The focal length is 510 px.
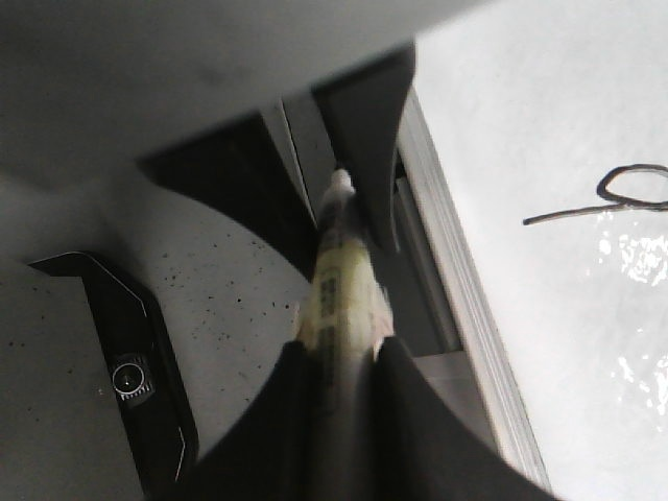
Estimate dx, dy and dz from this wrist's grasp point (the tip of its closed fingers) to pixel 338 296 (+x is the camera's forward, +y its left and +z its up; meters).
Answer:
(0.004, 0.001, 0.018)

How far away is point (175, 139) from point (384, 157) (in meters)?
0.066

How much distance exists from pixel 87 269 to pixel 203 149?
2.899ft

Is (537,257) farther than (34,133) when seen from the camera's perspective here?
Yes

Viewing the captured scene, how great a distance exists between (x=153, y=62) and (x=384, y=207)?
8.7 centimetres

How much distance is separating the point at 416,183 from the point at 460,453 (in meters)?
0.234

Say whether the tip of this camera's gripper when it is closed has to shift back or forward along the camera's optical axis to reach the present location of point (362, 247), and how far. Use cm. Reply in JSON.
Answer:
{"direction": "forward", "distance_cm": 2.4}

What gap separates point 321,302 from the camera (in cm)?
12.3

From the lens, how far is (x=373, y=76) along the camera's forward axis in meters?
0.104

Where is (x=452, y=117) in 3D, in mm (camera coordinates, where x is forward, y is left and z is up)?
(288, -64, 69)

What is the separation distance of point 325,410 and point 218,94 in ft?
0.200

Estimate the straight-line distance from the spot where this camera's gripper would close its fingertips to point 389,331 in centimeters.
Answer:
2.0

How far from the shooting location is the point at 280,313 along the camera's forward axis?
108.1 centimetres

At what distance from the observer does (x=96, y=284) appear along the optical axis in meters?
0.886

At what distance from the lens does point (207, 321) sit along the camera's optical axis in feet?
3.430

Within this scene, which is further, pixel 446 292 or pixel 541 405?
pixel 446 292

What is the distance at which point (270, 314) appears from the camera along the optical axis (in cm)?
107.7

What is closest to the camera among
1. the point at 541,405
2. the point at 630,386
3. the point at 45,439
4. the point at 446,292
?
the point at 630,386

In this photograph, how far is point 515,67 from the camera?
0.268 metres

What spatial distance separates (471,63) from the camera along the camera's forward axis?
0.282 meters

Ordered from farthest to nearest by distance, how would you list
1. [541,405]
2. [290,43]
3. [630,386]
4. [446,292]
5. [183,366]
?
[183,366]
[446,292]
[541,405]
[630,386]
[290,43]

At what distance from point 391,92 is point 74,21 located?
6.9cm

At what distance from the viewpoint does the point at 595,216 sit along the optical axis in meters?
0.246

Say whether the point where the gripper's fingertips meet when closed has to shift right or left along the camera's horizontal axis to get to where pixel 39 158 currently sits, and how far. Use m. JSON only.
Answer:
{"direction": "left", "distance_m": 0.038}

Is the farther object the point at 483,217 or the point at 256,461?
the point at 483,217

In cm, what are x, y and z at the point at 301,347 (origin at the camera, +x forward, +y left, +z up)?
(11.0, 0.8, -2.3)

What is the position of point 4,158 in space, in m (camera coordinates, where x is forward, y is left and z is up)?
(0.062, 0.040, 0.010)
